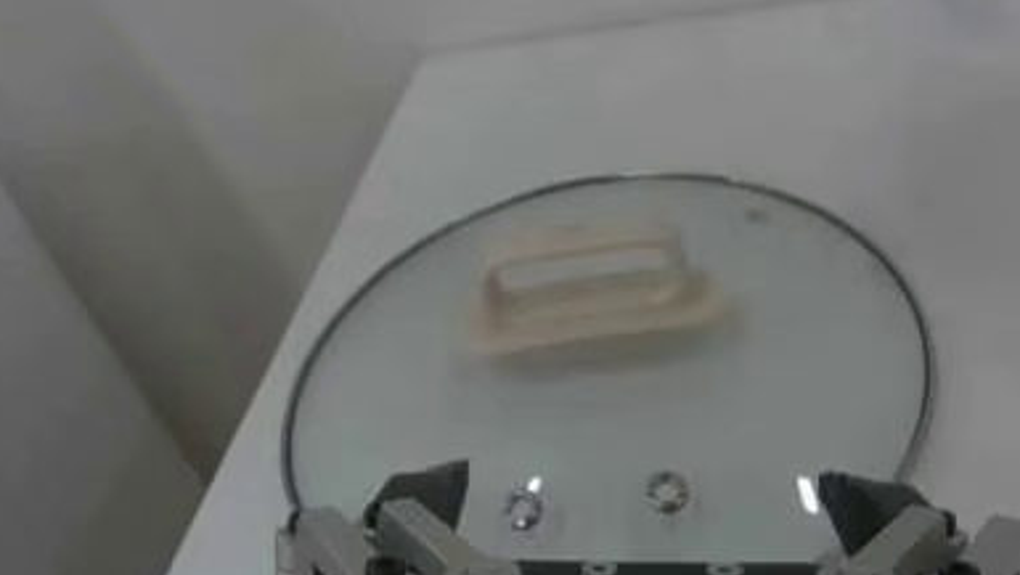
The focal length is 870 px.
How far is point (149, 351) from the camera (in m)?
0.89
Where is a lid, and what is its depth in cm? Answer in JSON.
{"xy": [639, 343], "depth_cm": 39.0}
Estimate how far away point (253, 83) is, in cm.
70.7
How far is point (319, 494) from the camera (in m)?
0.35
